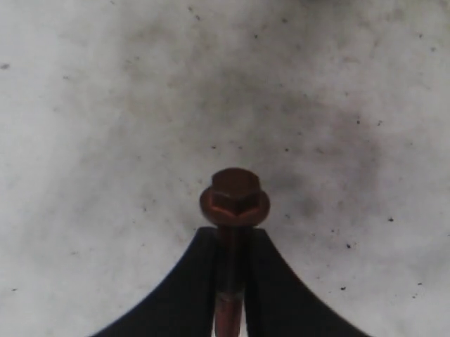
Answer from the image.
- will need to grip the rusty hex-head bolt at (235, 201), how wide is it
- about 1.8 centimeters
- Depth reading at the rusty hex-head bolt at (235, 201)?
- about 8.8 centimeters
